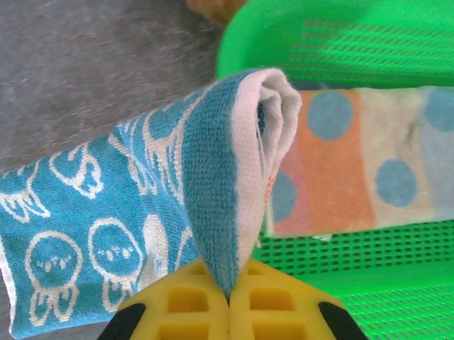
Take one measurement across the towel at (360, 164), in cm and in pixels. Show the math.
Actual span: about 12.5 cm
Opposite edges: (358, 88), (362, 229)
Span in pixels = sqrt((362 - 358)^2 + (229 - 88)^2) = 141 px
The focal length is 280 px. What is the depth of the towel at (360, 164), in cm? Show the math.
Distance = focal length * actual span / span in pixels = 280 * 12.5 / 141 = 24.8 cm
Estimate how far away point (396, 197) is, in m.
0.245
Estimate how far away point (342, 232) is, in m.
0.231
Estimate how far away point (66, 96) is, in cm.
24.0
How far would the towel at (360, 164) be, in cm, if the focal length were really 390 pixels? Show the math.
Distance = focal length * actual span / span in pixels = 390 * 12.5 / 141 = 34.6 cm
